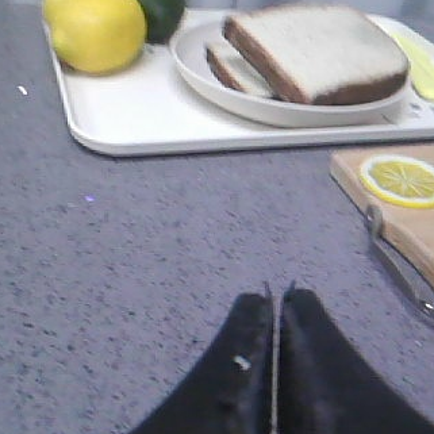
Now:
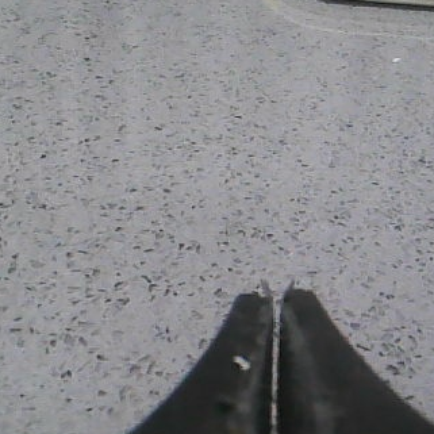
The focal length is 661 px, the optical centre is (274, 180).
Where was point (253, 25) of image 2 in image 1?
[44, 203]
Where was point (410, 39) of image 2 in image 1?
[190, 195]
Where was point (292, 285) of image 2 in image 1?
out of view
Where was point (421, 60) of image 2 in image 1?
[199, 219]
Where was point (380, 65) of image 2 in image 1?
[163, 232]
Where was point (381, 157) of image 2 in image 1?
[160, 345]
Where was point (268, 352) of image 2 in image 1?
on the gripper
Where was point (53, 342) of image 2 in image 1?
out of view
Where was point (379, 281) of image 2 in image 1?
out of view
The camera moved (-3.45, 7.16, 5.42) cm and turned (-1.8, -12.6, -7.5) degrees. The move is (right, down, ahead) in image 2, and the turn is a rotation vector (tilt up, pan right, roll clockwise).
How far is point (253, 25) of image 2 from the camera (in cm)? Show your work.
Match in image 1: (44, 203)
Lens distortion: small
Corrected for the turn = (44, 203) rotated by (1.8, 12.6, 7.5) degrees = (198, 162)
Disparity in y = 162 - 25 = 137 px
Pixels from centre = 162 - 180 = -18 px
Depth = (focal length × move down - pixels from centre × move ahead) / disparity = (661 × 7.16 - (-18) × 5.42) / 137 = (4732.76 - (-97.56)) / 137 = 4830.32 / 137 = 35.3 cm
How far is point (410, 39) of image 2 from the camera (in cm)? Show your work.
Match in image 1: (190, 195)
Lens distortion: small
Corrected for the turn = (190, 195) rotated by (1.8, 12.6, 7.5) degrees = (336, 173)
Disparity in y = 173 - 39 = 134 px
Pixels from centre = 173 - 180 = -7 px
Depth = (focal length × move down - pixels from centre × move ahead) / disparity = (661 × 7.16 - (-7) × 5.42) / 134 = (4732.76 - (-37.94)) / 134 = 4770.7 / 134 = 35.6 cm
